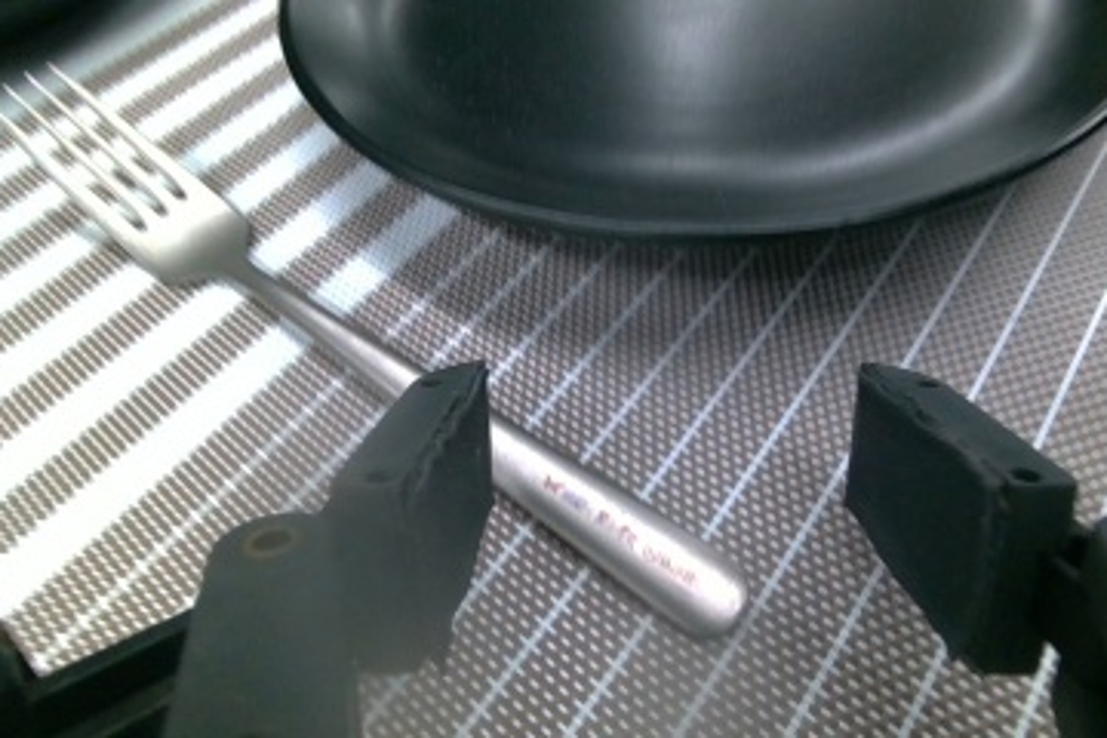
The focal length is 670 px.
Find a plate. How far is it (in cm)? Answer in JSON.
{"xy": [598, 115], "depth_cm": 15.7}
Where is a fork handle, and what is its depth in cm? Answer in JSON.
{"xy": [653, 558], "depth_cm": 10.9}
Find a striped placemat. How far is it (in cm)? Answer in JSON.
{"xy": [164, 422], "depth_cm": 13.1}
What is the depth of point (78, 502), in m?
0.124
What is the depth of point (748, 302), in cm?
13.6
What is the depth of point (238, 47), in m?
0.200
